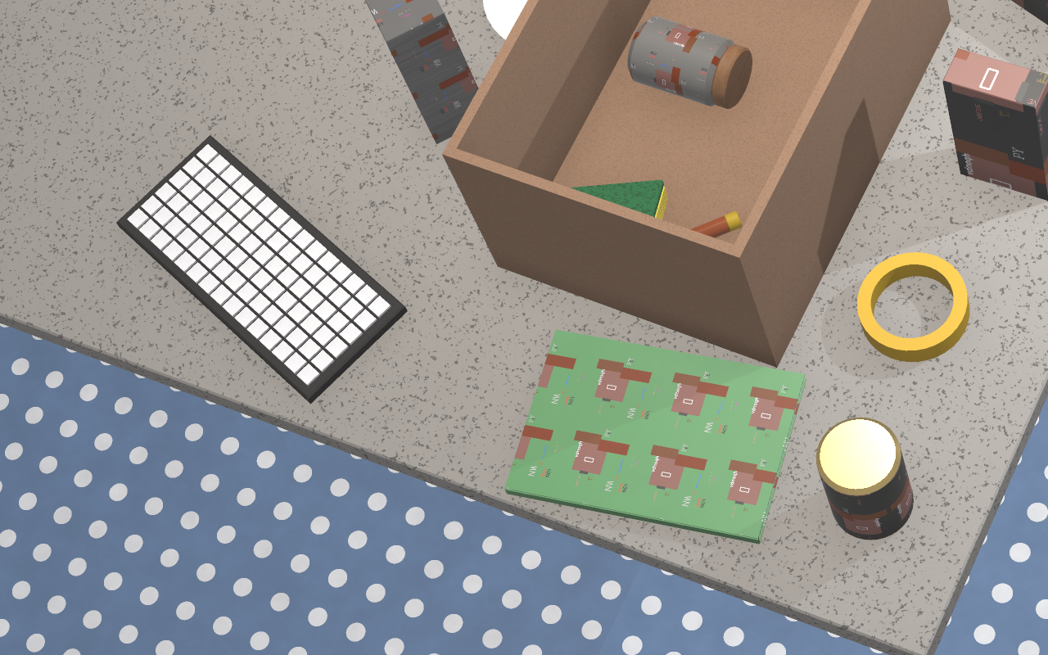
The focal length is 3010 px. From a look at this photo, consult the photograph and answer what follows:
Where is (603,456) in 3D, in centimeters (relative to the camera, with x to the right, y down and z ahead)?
(7.3, 11.9, 277.2)

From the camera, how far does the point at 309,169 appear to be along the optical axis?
9.837ft

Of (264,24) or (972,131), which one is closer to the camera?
(972,131)

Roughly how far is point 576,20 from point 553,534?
0.964 meters

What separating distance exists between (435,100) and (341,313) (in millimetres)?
227

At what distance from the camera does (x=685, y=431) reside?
9.071 feet

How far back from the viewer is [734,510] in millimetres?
2718

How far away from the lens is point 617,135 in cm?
293.3

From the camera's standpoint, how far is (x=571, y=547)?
363.5 cm

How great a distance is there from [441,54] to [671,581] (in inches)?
37.52

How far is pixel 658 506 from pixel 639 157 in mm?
374

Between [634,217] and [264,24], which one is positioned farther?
[264,24]

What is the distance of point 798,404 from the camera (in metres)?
2.763

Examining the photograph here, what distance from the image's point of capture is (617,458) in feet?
9.081

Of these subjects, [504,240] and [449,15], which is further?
[449,15]

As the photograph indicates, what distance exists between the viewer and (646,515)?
2736 mm

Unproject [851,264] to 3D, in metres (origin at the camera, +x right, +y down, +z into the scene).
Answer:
(0.306, -0.059, 2.816)
